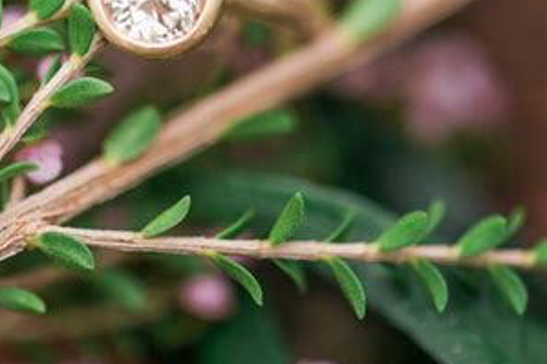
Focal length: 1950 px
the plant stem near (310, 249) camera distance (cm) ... 11.5
